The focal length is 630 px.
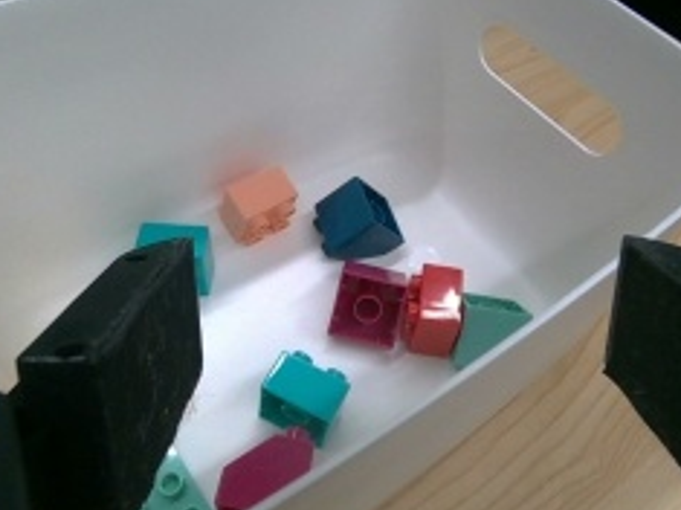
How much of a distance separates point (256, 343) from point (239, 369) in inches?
0.61

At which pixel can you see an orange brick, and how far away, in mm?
[259,204], 309 mm

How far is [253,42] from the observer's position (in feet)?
0.89

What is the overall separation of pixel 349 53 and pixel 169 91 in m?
0.10

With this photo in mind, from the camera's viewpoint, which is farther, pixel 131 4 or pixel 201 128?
pixel 201 128

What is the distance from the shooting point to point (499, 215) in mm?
339

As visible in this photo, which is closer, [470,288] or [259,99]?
[259,99]

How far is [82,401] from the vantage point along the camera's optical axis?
0.222 ft

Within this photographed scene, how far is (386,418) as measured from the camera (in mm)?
282

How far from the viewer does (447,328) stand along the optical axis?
285mm

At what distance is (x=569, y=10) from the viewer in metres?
0.25

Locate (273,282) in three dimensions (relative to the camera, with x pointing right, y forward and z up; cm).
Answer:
(-3.4, 31.9, -1.4)

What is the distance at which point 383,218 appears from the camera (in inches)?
12.68

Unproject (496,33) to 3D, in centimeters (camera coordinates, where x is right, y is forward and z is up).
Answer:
(11.9, 47.5, 16.9)

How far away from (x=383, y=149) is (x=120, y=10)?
177 millimetres

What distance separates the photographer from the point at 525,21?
0.894 feet

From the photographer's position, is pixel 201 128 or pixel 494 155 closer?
pixel 201 128
